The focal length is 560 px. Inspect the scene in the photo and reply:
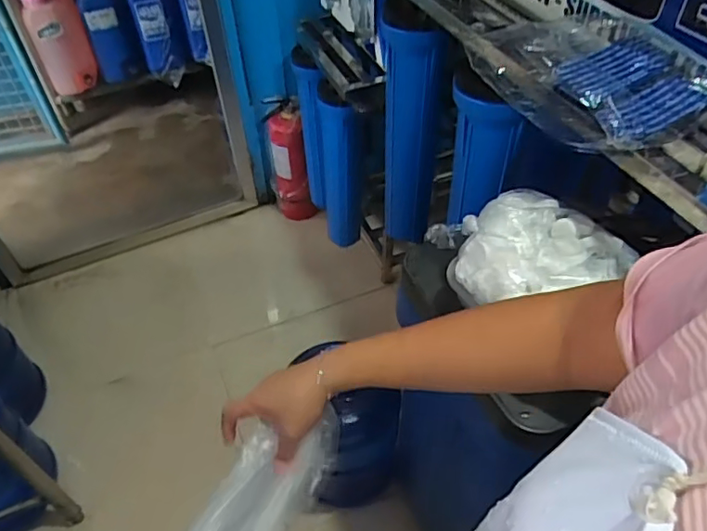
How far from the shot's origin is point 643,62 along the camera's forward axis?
63.6cm

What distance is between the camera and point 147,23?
221.7cm

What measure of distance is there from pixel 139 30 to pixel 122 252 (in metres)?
0.993

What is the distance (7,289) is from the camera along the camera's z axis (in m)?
1.752

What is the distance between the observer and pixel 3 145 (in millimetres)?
2220

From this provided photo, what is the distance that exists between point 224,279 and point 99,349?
48.8 cm

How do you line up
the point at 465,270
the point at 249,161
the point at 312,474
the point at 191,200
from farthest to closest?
the point at 191,200 → the point at 249,161 → the point at 465,270 → the point at 312,474

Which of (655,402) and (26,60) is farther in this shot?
(26,60)

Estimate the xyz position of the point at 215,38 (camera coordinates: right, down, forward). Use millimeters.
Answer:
(-419, -684, 1660)

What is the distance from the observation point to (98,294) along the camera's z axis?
6.049ft

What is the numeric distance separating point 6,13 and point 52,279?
0.964m

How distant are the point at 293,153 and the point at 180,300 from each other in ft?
2.239

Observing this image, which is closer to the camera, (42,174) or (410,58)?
(410,58)

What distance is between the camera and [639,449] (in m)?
0.263

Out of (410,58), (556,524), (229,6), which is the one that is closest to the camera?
(556,524)

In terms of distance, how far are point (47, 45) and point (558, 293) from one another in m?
2.289

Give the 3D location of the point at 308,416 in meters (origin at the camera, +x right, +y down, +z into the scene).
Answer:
(-0.043, 0.141, 0.521)

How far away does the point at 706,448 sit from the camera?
240 millimetres

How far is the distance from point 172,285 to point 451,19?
1.454 metres

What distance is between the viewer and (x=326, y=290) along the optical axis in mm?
1787

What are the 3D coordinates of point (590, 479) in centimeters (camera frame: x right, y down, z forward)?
(11.2, 10.2, 27.6)

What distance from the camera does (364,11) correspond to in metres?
1.284

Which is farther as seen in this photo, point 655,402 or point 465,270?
point 465,270
